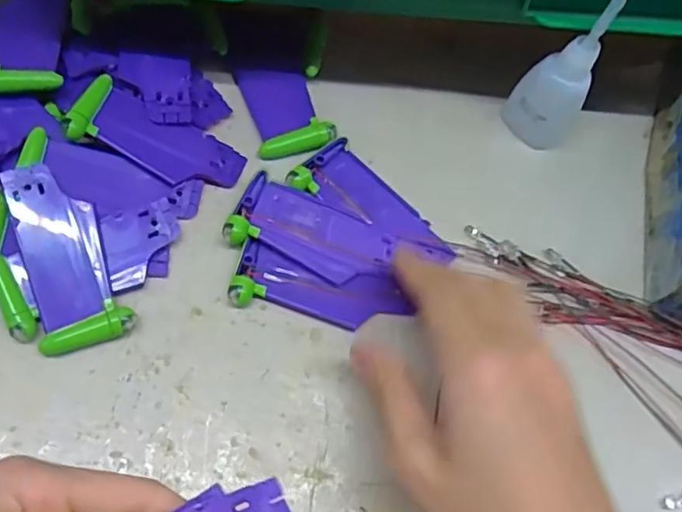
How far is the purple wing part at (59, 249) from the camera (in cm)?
28.8
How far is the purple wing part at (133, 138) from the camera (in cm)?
32.0
